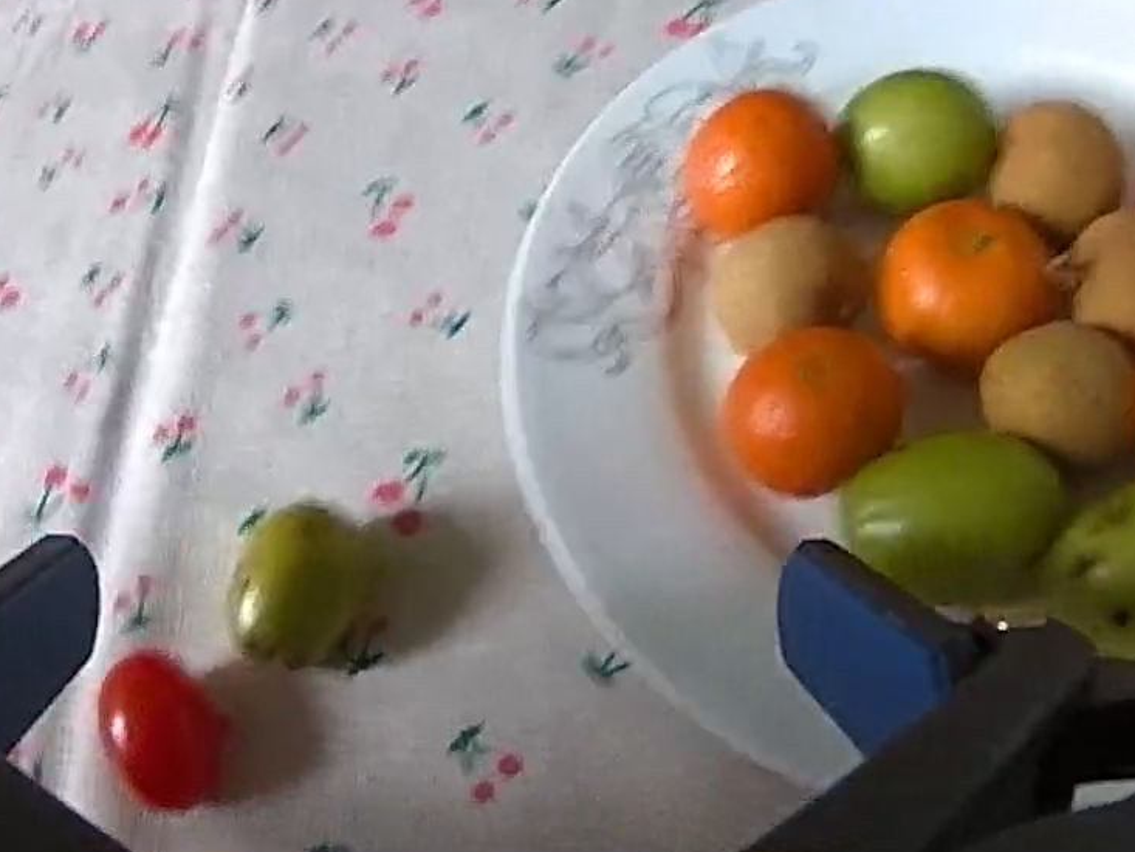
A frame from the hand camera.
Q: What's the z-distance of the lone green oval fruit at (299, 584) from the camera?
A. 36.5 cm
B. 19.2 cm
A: B
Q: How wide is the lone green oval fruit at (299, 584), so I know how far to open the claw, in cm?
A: 2.4 cm
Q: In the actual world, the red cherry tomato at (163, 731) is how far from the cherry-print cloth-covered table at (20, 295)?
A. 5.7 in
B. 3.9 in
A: A
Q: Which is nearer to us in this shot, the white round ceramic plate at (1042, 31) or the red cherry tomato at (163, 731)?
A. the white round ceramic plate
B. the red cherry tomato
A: B
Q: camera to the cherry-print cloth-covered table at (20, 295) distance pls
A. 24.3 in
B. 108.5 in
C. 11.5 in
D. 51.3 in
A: C
